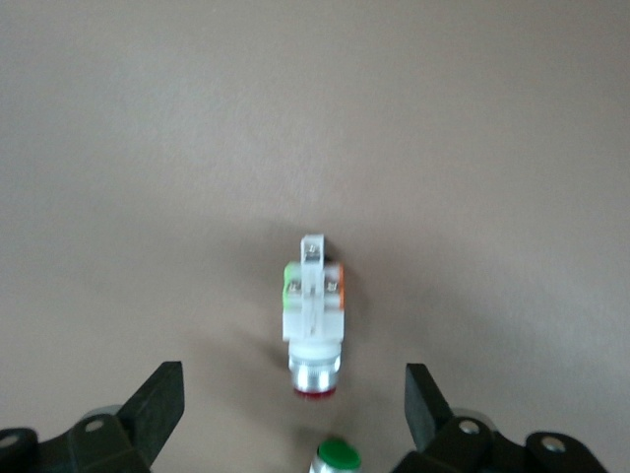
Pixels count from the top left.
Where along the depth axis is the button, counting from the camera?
7.5 inches

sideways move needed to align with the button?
0.3 inches right

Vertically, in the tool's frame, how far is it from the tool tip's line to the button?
1.0 inches up

